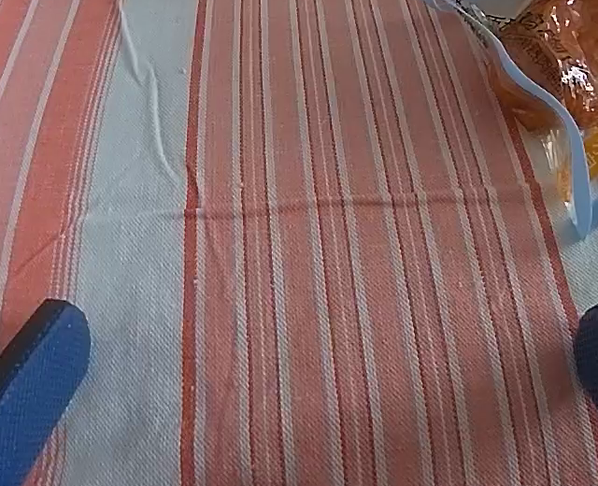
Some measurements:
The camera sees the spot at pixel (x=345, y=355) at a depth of 11.3cm.
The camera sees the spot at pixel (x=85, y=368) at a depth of 11.2cm.
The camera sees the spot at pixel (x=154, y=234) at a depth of 12.7cm.
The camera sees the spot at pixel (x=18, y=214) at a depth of 13.0cm.
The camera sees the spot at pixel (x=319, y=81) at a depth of 14.6cm.
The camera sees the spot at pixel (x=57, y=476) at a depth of 10.2cm.
